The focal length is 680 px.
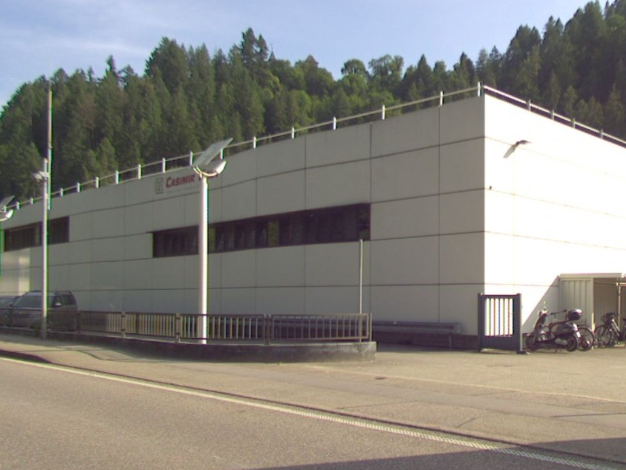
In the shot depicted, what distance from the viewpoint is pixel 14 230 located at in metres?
47.9

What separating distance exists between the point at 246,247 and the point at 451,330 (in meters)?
11.6

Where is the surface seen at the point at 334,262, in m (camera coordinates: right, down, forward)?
(0.79, 0.94, 23.42)

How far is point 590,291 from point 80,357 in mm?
14437

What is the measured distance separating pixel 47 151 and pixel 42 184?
0.93 meters

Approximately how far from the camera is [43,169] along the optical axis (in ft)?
67.4

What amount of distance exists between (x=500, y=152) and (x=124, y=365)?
462 inches

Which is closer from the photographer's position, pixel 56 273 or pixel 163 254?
pixel 163 254

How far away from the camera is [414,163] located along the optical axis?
21016 millimetres

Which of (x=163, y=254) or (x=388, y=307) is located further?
(x=163, y=254)

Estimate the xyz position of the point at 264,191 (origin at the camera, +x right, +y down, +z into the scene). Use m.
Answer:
(-1.71, -1.60, 26.60)

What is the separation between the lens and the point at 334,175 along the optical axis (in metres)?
23.7

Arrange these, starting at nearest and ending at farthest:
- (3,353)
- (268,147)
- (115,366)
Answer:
(115,366) → (3,353) → (268,147)

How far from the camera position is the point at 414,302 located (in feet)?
67.8

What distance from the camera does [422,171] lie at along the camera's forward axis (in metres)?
20.7

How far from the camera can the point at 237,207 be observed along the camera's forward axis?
92.6 ft

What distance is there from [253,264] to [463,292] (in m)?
10.2

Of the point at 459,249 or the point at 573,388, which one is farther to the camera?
the point at 459,249

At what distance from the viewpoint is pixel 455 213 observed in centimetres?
1961

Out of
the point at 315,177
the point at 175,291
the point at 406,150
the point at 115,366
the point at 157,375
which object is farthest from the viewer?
the point at 175,291

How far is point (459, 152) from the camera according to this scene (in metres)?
19.6

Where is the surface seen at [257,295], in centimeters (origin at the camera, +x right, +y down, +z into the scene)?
(-201, 225, 2657)

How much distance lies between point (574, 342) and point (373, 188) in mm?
8235
